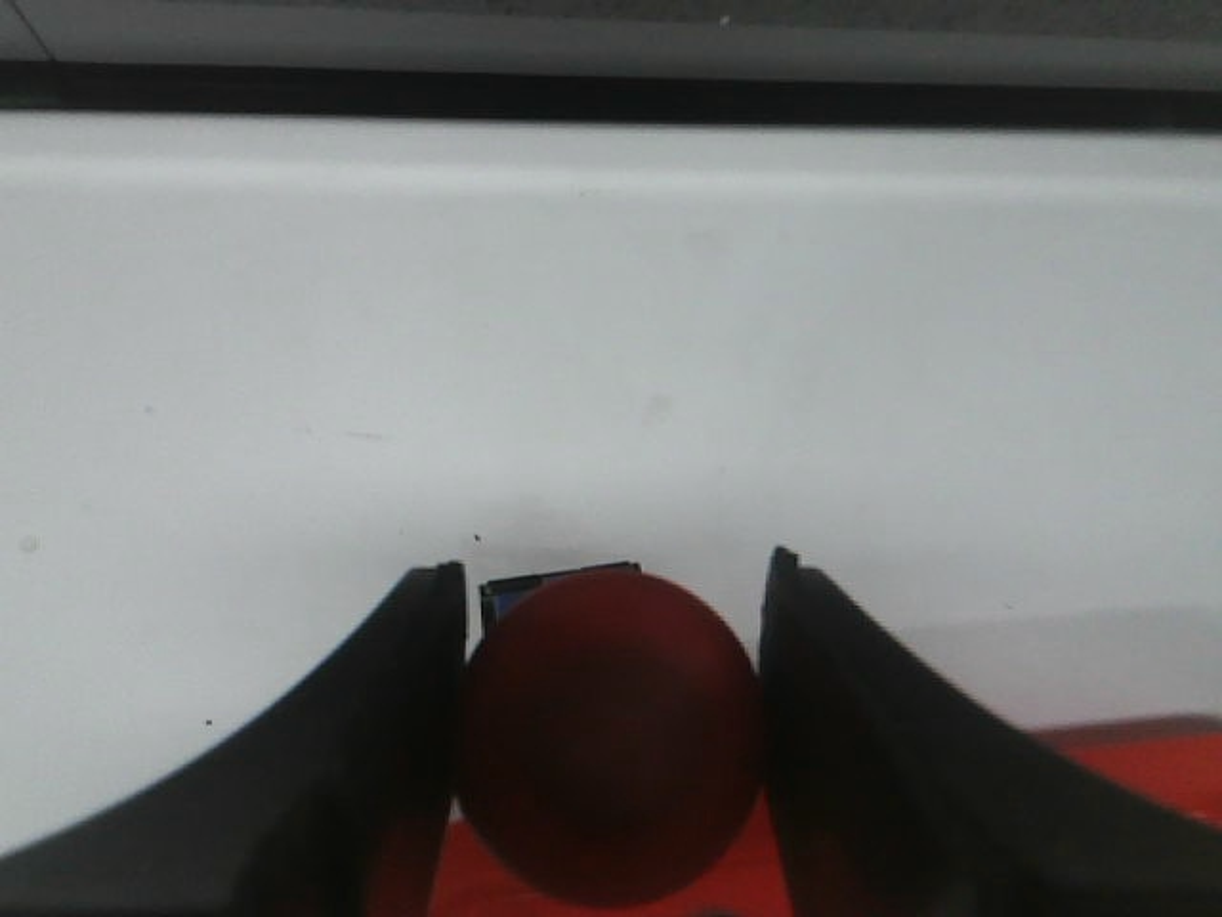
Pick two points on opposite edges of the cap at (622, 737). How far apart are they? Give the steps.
Real size ≈ 3.5 cm
Opposite edges: (461, 737), (760, 737)
Size in pixels = 760 - 461 = 299 px
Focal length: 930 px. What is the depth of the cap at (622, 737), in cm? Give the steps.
Distance from the camera = focal length * real size / size in pixels = 930 * 3.5 / 299 = 10.9 cm
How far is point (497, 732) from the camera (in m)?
0.107
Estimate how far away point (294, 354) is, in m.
0.254
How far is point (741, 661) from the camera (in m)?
0.113
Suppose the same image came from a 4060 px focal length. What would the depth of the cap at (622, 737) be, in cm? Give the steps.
Distance from the camera = focal length * real size / size in pixels = 4060 * 3.5 / 299 = 47.5 cm
